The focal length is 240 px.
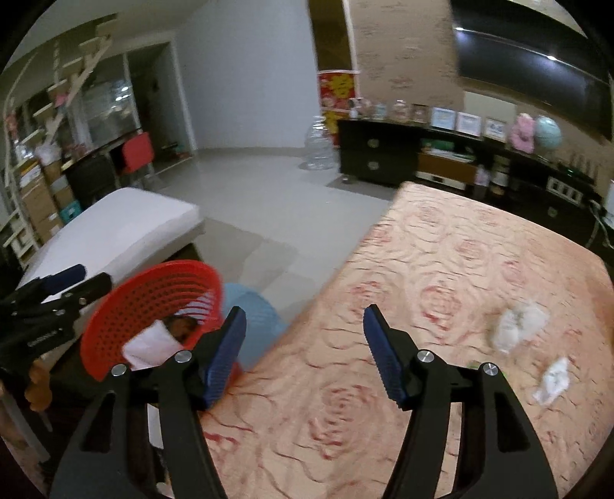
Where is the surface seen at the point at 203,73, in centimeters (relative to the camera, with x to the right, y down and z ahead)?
(-131.3, -231.3, 218.7)

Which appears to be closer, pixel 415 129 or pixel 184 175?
pixel 415 129

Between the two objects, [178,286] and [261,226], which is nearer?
[178,286]

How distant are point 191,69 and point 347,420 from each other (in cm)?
372.1

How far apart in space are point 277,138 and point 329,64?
0.996 meters

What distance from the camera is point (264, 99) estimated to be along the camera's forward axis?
1.995 meters

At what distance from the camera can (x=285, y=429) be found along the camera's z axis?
0.178 m

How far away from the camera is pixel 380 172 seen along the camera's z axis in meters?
1.323

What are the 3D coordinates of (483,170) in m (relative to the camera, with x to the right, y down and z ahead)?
(1.059, -0.494, 1.046)

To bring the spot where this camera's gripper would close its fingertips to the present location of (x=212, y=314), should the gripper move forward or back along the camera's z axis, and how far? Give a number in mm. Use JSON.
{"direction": "forward", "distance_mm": 83}

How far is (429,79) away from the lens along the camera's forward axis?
1.089 meters

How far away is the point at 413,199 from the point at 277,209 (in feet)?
3.227

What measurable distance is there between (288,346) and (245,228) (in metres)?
1.073

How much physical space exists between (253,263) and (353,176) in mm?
930

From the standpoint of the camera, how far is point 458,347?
0.215 m

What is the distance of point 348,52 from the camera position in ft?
4.138

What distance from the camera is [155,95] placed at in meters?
2.939

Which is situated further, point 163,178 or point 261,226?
point 163,178

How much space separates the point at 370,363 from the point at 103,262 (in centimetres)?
56.3

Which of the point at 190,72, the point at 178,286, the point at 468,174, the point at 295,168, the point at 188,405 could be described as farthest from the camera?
the point at 190,72

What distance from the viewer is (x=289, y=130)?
2079 millimetres

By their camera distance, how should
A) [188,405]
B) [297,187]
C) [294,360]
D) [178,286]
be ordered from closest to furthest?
[188,405] → [294,360] → [178,286] → [297,187]

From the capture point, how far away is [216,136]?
108.58 inches

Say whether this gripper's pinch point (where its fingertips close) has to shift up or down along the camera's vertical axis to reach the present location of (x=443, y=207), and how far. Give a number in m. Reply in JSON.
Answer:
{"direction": "up", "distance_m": 0.139}

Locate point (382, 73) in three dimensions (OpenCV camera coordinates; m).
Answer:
(0.546, -1.277, 1.258)

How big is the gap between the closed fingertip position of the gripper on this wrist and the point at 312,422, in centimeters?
13.4

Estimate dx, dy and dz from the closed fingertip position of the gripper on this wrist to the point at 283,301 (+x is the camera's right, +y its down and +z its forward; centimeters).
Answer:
(-7.8, 13.5, 70.4)
